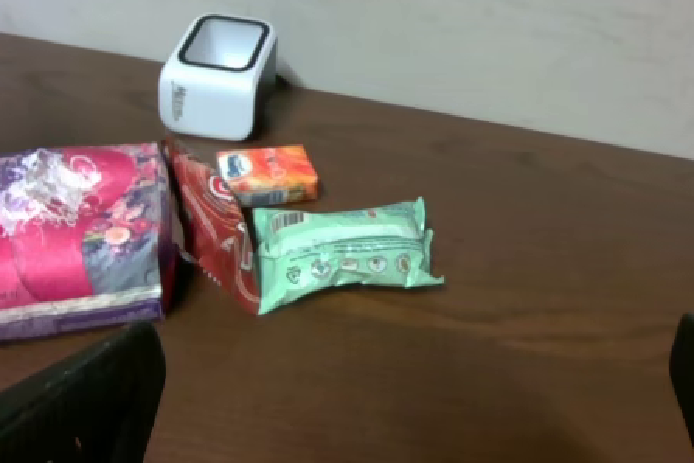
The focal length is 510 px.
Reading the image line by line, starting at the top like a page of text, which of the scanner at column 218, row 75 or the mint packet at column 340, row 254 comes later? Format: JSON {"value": "the mint packet"}
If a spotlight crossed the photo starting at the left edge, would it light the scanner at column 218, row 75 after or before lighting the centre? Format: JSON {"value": "before"}
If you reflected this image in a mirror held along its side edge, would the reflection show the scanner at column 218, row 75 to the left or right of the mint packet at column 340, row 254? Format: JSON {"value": "right"}
